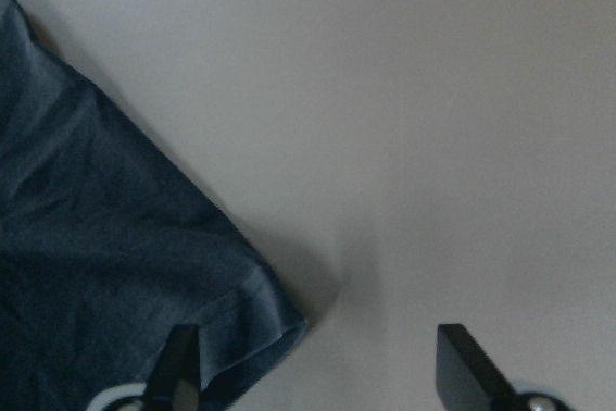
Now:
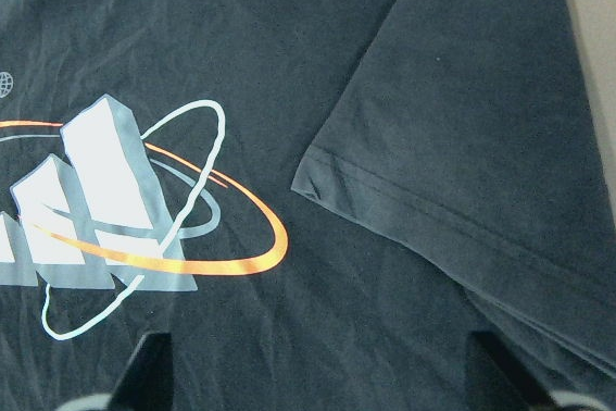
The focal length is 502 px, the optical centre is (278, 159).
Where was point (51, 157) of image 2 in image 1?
out of view
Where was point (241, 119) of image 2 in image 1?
out of view
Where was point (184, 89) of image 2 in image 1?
out of view
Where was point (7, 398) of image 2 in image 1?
out of view
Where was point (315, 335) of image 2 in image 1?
out of view
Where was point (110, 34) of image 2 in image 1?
out of view
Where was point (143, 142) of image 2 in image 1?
out of view
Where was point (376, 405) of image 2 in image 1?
out of view
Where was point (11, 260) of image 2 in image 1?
out of view
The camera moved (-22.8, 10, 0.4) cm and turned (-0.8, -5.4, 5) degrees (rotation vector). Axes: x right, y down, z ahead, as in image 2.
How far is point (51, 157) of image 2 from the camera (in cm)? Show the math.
Match in image 1: out of view, so can't triangulate
Depth ≈ 31.3 cm
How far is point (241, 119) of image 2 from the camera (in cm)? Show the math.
Match in image 1: out of view, so can't triangulate
Depth ≈ 27.6 cm
